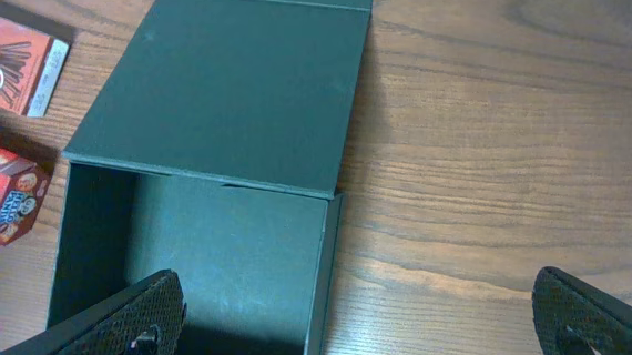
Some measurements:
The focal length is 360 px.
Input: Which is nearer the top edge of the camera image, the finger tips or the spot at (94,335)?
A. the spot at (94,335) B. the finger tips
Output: B
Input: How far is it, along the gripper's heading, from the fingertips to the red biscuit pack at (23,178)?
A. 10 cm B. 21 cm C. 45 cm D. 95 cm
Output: B
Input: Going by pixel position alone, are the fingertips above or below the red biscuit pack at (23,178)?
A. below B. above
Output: A
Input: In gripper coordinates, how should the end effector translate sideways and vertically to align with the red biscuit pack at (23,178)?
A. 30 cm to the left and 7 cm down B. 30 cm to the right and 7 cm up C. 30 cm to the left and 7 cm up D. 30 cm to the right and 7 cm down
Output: A
